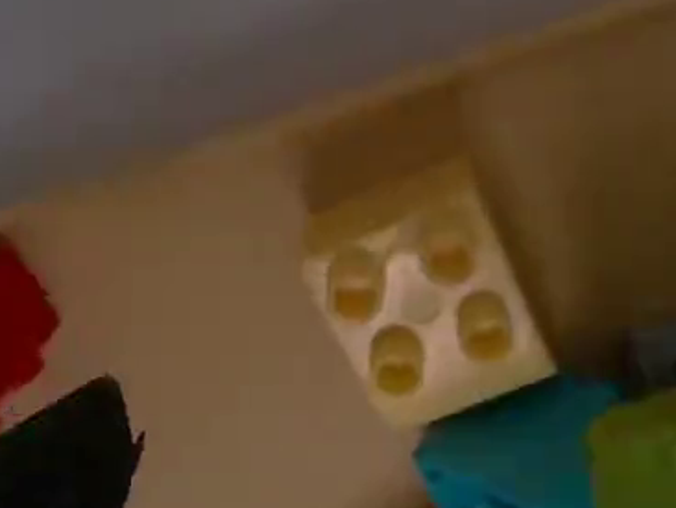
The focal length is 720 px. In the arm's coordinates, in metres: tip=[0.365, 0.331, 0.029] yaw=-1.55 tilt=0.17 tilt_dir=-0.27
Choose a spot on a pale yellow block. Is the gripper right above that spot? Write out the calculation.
Pale yellow block: at (423, 292)
Going straight down, the gripper lands at: (436, 307)
Gap right in the image ≈ -0.002 m
Gap up in the image ≈ 0.003 m
Image right, in the arm's axes = (cos(yaw), sin(yaw)) = (cos(-1.55), sin(-1.55)) = (0.021, -1.000)
Image up, in the arm's axes = (-sin(yaw), cos(yaw)) = (1.000, 0.021)
Move = gap right × image right + gap up × image up = -0.002 × (0.021, -1.000) + 0.003 × (1.000, 0.021) = (0.003, 0.002) m
New position = tip + move = (0.365, 0.331) + (0.003, 0.002) = (0.368, 0.333) m
Distance to move = √(0.003² + 0.002²) = 0.004 m
Lined up (within 0.02 m)? 0.004 < 0.02, so yes
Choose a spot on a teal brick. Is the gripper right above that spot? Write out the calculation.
Teal brick: at (519, 490)
Going straight down, the gripper lands at: (436, 307)
Gap right in the image ≈ 0.014 m
Gap up in the image ≈ -0.032 m
Image right, in the arm's axes = (cos(yaw), sin(yaw)) = (cos(-1.55), sin(-1.55)) = (0.021, -1.000)
Image up, in the arm's axes = (-sin(yaw), cos(yaw)) = (1.000, 0.021)
Move = gap right × image right + gap up × image up = 0.014 × (0.021, -1.000) + (-0.032) × (1.000, 0.021) = (-0.032, -0.015) m
New position = tip + move = (0.365, 0.331) + (-0.032, -0.015) = (0.333, 0.316) m
Distance to move = √((-0.032)² + (-0.015)²) = 0.035 m
Lined up (within 0.02 m)? 0.035 ≥ 0.02, so no
